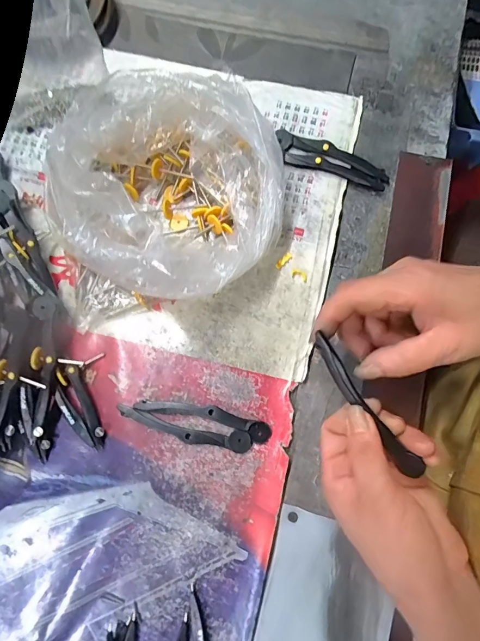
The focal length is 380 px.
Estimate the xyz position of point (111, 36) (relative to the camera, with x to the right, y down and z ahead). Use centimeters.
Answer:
(-13.0, -28.5, 38.4)

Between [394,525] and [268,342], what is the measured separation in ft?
0.529

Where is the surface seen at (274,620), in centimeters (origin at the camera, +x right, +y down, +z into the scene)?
(2.5, 22.2, 28.3)

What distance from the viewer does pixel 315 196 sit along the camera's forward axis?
34.8cm

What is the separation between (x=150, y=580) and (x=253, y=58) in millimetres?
473

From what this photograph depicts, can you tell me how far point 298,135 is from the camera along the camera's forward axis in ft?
1.198

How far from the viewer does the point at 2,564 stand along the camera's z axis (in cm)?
29.7

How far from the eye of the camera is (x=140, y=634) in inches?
11.33

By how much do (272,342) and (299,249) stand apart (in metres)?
0.086

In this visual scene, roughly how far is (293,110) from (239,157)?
101 millimetres

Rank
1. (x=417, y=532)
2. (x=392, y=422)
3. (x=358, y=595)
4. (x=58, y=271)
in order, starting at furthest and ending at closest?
(x=58, y=271) → (x=358, y=595) → (x=392, y=422) → (x=417, y=532)

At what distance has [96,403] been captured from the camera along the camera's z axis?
1.048ft

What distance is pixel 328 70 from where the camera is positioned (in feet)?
1.209

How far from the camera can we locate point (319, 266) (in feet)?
1.102

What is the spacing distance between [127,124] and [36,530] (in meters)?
0.330

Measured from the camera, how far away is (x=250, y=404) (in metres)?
0.319

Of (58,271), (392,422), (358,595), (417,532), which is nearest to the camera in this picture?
(417,532)

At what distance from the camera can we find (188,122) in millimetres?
310

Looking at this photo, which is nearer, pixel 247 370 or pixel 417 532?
pixel 417 532

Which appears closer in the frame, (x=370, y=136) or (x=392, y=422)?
(x=392, y=422)

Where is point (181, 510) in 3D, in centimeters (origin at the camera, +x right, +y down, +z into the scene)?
(-4.7, 15.2, 30.5)

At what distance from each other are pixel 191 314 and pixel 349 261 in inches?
5.88
